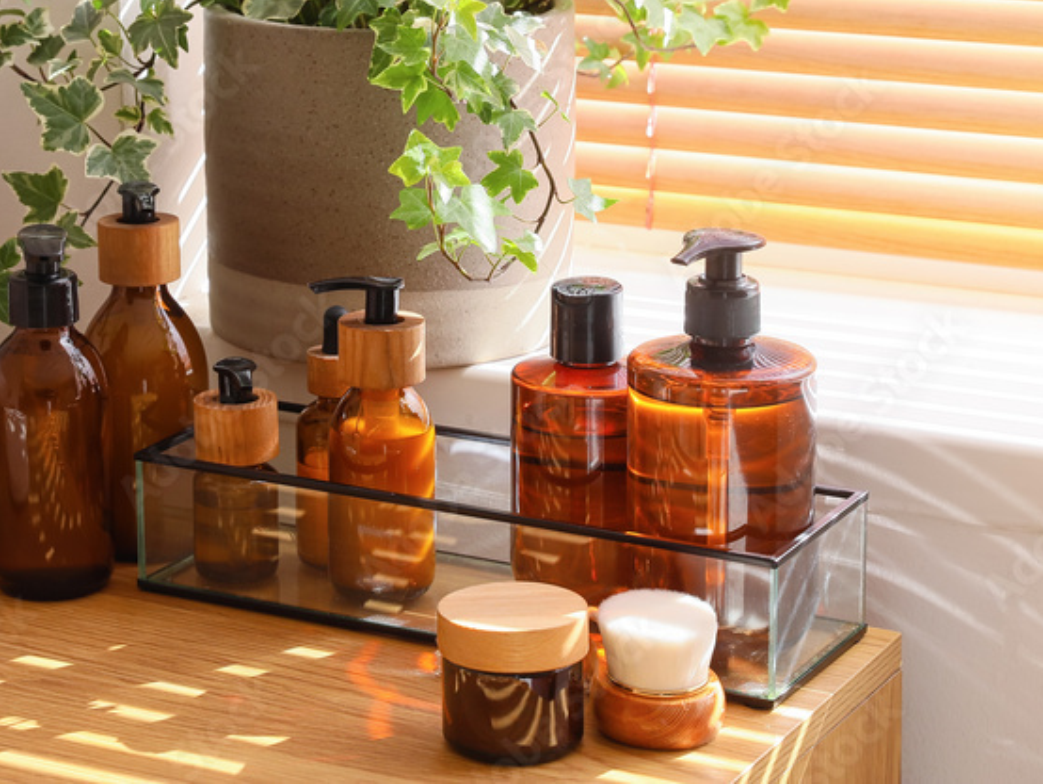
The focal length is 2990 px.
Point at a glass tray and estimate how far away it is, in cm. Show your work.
Pixel: (481, 545)
Edges: (142, 506), (859, 602)
Span in the image = √((859 − 142)² + (602 − 506)²) = 723 px
Physical span ≈ 30.9 cm
Depth = focal length × physical span ÷ span in the image = 2990 × 30.9 ÷ 723 = 127.8 cm
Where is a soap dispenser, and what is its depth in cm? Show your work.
Pixel: (140, 347)
Edges: (136, 558), (144, 181)
Span in the image = √((144 − 136)² + (558 − 181)²) = 377 px
Physical span ≈ 17.3 cm
Depth = focal length × physical span ÷ span in the image = 2990 × 17.3 ÷ 377 = 137.2 cm
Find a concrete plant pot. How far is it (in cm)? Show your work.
Pixel: (347, 195)
Edges: (208, 112), (546, 308)
Span in the image = √((546 − 208)² + (308 − 112)²) = 391 px
Physical span ≈ 18.1 cm
Depth = focal length × physical span ÷ span in the image = 2990 × 18.1 ÷ 391 = 138.4 cm
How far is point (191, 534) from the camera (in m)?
1.349
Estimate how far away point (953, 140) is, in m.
1.487
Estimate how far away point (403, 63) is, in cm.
127.7
